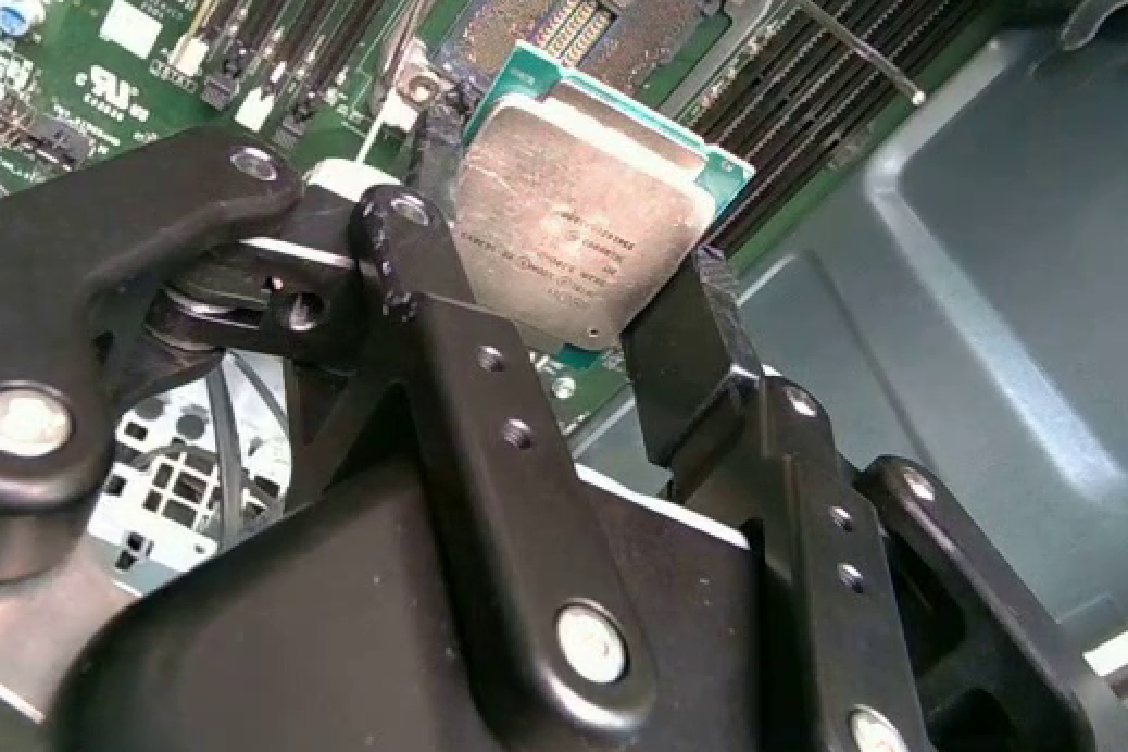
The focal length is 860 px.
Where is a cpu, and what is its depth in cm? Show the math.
Pixel: (581, 220)
Edges: (460, 150), (674, 271)
Size in the image = sqrt((674 - 460)**2 + (271 - 150)**2) = 246 px
Real size ~ 4.1 cm
Depth = focal length * real size / size in the image = 860 * 4.1 / 246 = 14.3 cm
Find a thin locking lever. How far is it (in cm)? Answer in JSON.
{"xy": [861, 46], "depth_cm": 22.5}
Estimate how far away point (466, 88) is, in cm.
22.9
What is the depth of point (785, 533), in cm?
9.0
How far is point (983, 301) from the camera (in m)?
0.193
